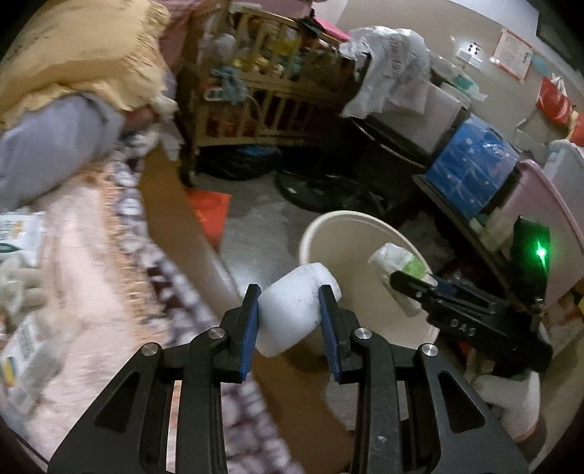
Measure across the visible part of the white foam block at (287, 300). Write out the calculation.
Physical span ≈ 3.6 cm
Opposite edges: (275, 281), (309, 334)
Span in the image = √((309 − 275)² + (334 − 281)²) = 63 px
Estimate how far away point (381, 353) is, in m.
0.07
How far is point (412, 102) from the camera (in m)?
0.76
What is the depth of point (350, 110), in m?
0.79
